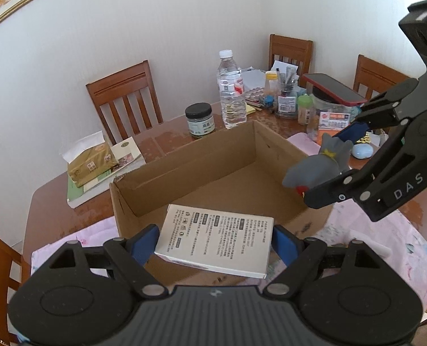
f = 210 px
Can you tell me which is farther away, the pen cup @ 286,97 or the flat white printed box @ 215,236?
1. the pen cup
2. the flat white printed box
1. the pen cup
Which is further off, the red phone @ 332,89 or the dark-lidded jar @ 200,119?
1. the dark-lidded jar
2. the red phone
1. the dark-lidded jar
Looking at this photo, what's the depth of the spot at pixel 206,2?
1. 100.3 centimeters
2. 183.7 centimeters
1. 100.3 centimeters
Could you figure out which of the spot at pixel 344,121 and the spot at pixel 161,271 is farther away?
1. the spot at pixel 344,121
2. the spot at pixel 161,271
1. the spot at pixel 344,121
